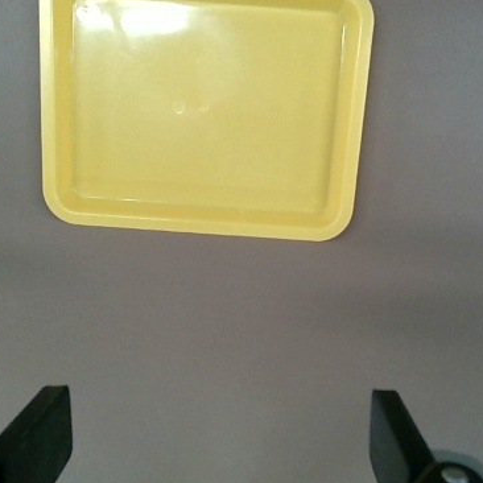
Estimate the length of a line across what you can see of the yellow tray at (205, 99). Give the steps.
True span ≈ 33.5 cm
Opposite edges: (41, 91), (364, 114)
Span in the image = √((364 - 41)² + (114 - 91)²) = 324 px
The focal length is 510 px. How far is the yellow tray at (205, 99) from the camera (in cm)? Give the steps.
Distance from the camera = focal length × true span / span in the image = 510 × 33.5 / 324 = 52.7 cm
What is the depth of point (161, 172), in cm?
57.2
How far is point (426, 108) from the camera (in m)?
0.552
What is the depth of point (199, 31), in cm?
53.8
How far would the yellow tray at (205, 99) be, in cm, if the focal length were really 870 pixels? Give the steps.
Distance from the camera = focal length × true span / span in the image = 870 × 33.5 / 324 = 90.0 cm
